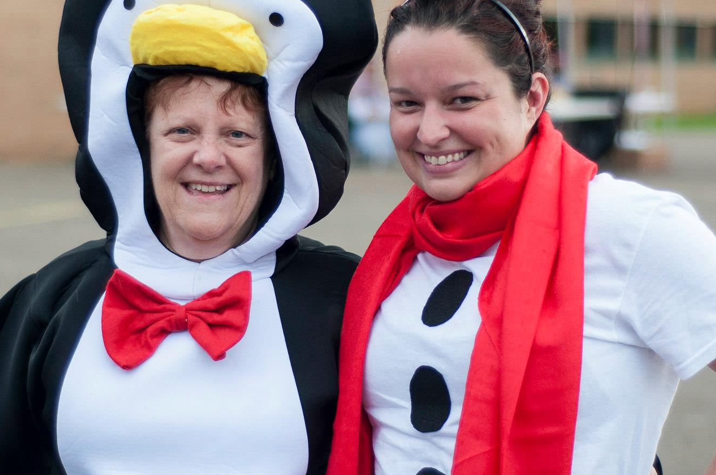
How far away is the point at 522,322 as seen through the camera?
1.81 metres

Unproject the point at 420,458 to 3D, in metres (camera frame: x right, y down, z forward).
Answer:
(0.11, 0.39, 1.94)

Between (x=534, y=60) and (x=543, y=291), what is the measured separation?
1.45ft

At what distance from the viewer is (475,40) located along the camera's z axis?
75.5 inches

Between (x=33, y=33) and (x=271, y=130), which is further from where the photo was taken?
(x=33, y=33)

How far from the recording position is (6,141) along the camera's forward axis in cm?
1505

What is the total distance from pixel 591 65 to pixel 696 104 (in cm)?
593

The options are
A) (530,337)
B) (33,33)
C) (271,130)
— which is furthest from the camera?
(33,33)

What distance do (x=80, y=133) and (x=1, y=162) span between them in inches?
535

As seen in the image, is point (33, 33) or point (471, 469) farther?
point (33, 33)

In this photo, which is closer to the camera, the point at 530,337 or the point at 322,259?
the point at 530,337

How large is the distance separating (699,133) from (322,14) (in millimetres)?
23097

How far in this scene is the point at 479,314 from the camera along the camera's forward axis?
190 cm

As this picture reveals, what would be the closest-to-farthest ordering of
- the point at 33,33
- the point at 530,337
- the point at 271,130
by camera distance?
1. the point at 530,337
2. the point at 271,130
3. the point at 33,33

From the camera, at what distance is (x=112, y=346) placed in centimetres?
204

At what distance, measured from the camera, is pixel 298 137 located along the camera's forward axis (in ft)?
6.93

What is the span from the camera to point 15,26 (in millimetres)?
14976

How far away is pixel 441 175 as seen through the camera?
6.51 ft

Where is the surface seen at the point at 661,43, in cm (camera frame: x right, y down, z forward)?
(923, -591, 3364)

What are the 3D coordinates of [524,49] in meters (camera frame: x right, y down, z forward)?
(0.29, -0.33, 1.95)

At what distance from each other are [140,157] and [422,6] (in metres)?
0.63

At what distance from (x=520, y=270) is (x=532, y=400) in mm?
213

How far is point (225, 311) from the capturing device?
2029mm
